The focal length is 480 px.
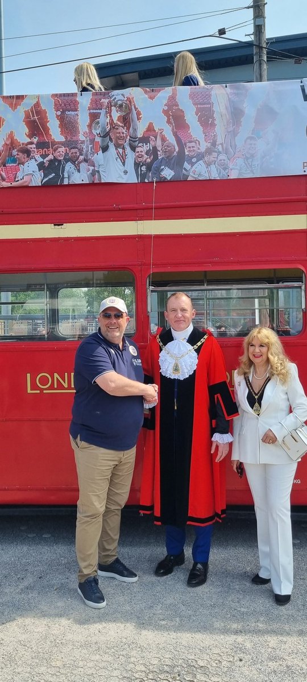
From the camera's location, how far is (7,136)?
3436 millimetres

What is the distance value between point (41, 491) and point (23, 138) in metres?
2.59

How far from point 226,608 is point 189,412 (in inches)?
46.2

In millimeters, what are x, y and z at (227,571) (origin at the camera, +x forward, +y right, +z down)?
(3254, 503, 1574)

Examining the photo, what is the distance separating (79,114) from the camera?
339 cm

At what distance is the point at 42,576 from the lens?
323 centimetres

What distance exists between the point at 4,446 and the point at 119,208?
1953mm

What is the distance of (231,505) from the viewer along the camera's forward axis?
3672 millimetres

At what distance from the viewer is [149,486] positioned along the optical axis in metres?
3.23

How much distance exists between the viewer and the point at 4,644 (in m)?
2.56

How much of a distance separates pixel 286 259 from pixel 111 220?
1.28 meters

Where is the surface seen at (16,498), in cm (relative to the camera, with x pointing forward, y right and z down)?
(360, -103, 119)

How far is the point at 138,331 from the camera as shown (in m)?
3.45

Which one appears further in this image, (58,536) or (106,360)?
(58,536)

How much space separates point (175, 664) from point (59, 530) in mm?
1802

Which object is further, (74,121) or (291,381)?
(74,121)

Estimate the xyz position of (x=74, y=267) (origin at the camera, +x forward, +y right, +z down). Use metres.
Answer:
(3.46, -0.58, -0.53)

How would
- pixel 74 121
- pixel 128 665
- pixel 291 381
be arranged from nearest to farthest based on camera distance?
pixel 128 665 → pixel 291 381 → pixel 74 121

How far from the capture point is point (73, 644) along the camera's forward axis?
2543 mm

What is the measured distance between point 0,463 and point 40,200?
197 cm

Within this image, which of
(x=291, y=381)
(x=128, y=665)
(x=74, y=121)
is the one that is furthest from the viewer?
(x=74, y=121)

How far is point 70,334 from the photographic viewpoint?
3512 mm
